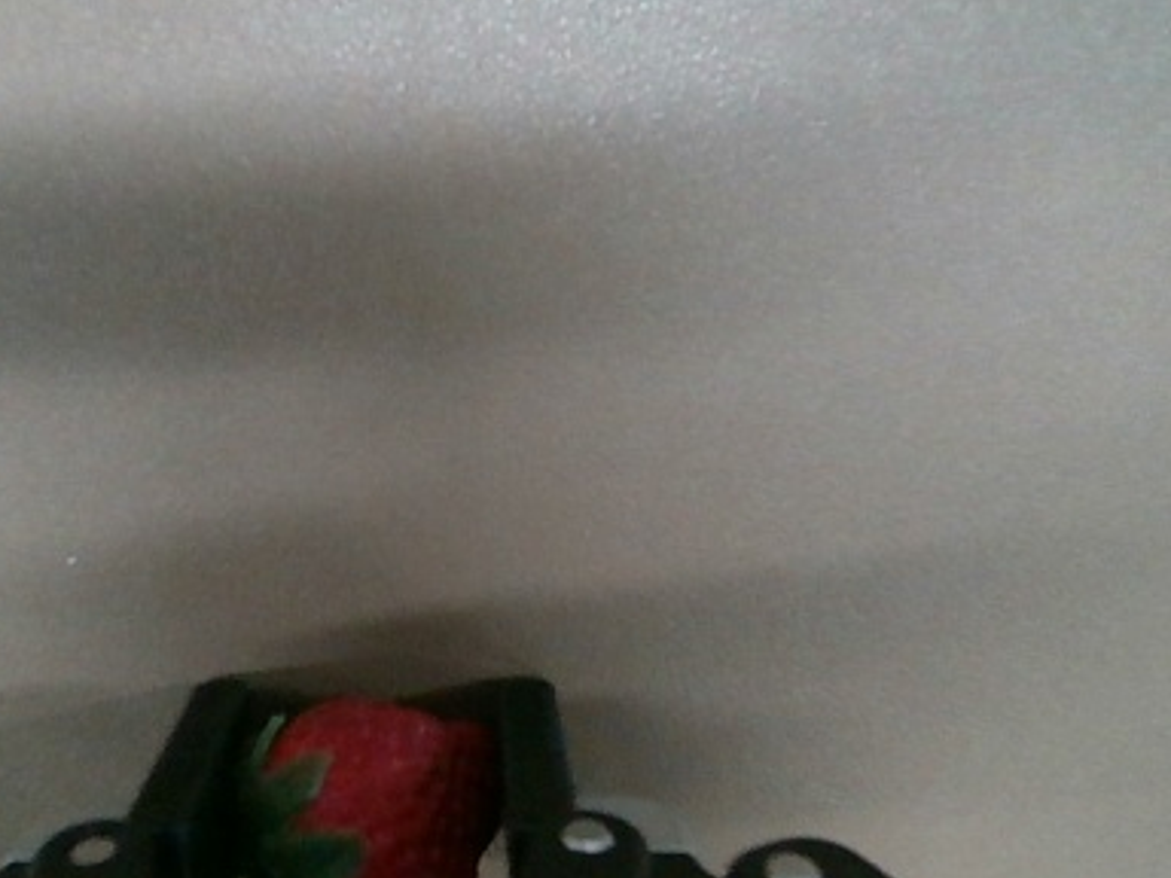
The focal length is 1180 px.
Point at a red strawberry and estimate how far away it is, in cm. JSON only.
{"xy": [367, 797], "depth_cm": 13.5}
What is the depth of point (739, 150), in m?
0.14
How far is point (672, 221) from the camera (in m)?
0.14
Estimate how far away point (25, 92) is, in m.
0.14
